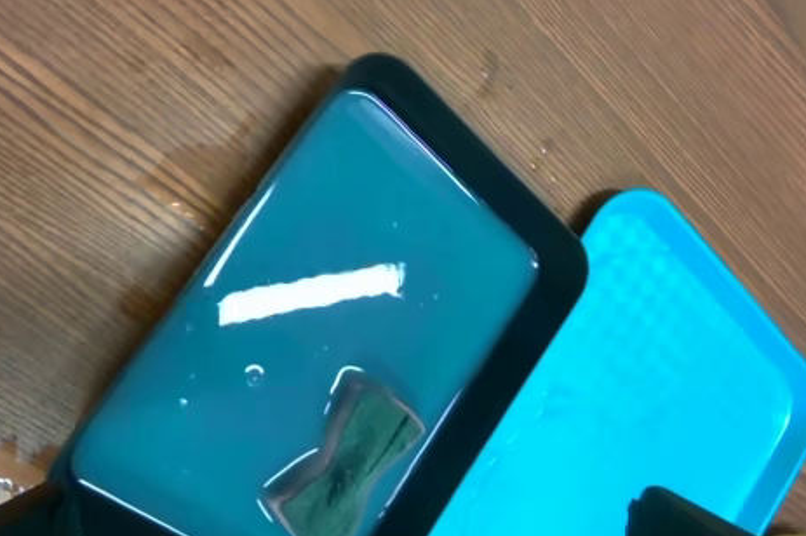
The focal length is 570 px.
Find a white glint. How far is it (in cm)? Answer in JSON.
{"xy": [312, 294], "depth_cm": 31.1}
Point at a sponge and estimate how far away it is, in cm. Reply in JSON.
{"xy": [350, 462], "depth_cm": 30.5}
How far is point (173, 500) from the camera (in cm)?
29.4
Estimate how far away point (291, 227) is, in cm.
30.3
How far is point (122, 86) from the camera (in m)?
0.270
